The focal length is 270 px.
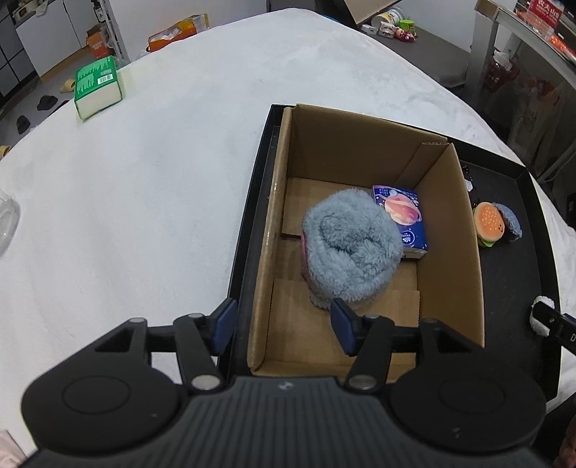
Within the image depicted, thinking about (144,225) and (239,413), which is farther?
(144,225)

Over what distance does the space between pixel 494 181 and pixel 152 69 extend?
66.2 centimetres

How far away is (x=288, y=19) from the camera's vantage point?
50.4 cm

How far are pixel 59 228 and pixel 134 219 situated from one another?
0.139 meters

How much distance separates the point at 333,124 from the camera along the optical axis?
0.206 m

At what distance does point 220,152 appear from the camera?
0.313 metres

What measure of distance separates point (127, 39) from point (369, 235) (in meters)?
1.546

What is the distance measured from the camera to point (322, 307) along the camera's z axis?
0.213 m

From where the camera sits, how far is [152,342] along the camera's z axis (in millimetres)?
85

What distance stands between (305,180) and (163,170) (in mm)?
177

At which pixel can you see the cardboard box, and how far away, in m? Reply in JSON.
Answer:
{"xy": [464, 252], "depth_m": 0.170}

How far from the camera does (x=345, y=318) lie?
112 millimetres

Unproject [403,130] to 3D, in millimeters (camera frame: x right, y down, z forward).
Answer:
(100, -93, 197)

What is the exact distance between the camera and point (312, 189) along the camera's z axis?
273 mm

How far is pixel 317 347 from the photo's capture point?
21.3cm

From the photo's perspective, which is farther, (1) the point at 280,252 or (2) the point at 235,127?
(2) the point at 235,127

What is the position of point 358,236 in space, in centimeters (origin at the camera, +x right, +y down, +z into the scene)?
(5.2, -0.3, 18.5)

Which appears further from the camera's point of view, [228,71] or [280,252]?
[228,71]
